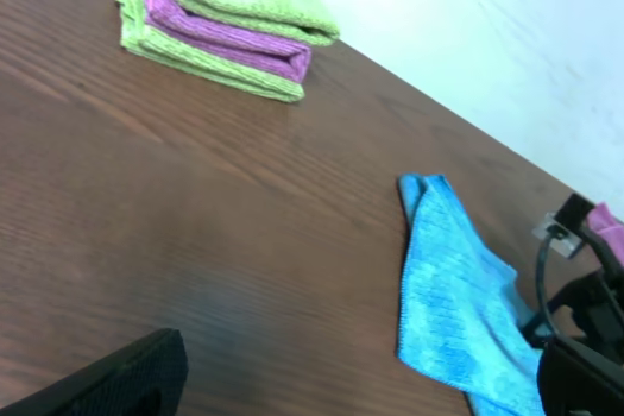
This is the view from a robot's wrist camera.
Query: Would a 20 inches advance along the gripper axis leave the fingertips short of the level of the purple cloth located at (268, 52)? (Y/N)
Result: N.
Query: In the photo, does the purple cloth located at (268, 52) need to be moved right or left to come in line with the stationary gripper?
Result: right
Query: In the camera view, which horizontal direction from the green cloth located at (146, 42) is the gripper in?
Result: right
Query: In this image, which way should the gripper move vertically to get closer to the purple cloth located at (268, 52)? Answer up or down.
Result: up
